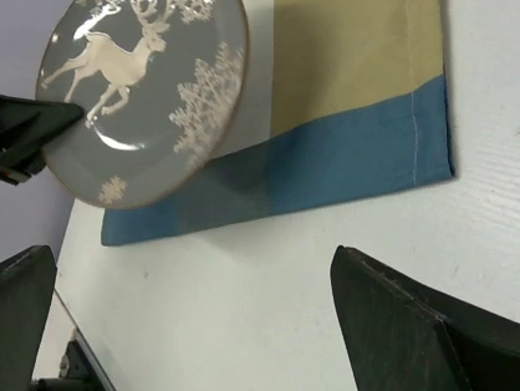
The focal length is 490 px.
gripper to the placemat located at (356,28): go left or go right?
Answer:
Looks like right.
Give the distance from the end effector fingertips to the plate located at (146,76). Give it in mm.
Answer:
278 millimeters away.
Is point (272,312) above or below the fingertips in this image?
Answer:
In the image, point (272,312) is below the fingertips.
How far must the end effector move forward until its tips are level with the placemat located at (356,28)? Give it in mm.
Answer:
I'd say 235 millimeters.
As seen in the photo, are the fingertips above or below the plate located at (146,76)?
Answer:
In the photo, the fingertips are below the plate located at (146,76).
